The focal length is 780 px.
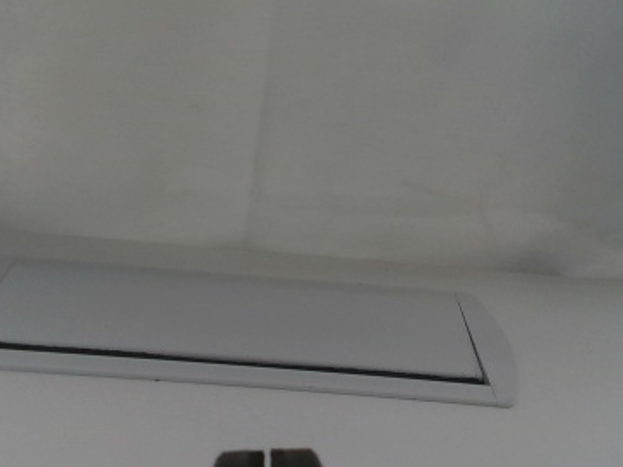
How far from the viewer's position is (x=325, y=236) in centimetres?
57.2

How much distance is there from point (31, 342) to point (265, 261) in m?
0.181

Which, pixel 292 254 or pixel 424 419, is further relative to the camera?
pixel 292 254

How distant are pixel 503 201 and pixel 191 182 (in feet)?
0.733

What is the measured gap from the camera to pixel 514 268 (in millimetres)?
587

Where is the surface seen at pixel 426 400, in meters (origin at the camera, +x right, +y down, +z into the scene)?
(0.063, 0.092, 0.433)

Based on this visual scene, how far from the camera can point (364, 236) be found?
573 millimetres

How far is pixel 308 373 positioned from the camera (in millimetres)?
442

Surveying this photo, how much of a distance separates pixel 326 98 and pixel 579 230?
0.209 metres

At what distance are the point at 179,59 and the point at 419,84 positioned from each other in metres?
0.158

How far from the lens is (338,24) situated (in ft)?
1.608

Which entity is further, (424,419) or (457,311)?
(457,311)

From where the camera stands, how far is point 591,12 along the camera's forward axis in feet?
1.619

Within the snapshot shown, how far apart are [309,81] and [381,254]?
0.147m

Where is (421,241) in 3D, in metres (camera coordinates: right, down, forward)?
(0.081, 0.006, 0.576)

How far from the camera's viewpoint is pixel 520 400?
443 millimetres

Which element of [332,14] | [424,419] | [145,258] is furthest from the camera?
[145,258]

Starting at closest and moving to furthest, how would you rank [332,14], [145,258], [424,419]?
[424,419]
[332,14]
[145,258]

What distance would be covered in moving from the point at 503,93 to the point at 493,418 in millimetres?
216

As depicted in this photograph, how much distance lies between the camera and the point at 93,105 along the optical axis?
517 mm

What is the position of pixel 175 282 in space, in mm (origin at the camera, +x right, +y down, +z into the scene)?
(-90, 33, 516)

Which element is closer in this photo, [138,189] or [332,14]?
[332,14]

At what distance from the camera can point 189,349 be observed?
1.473 ft
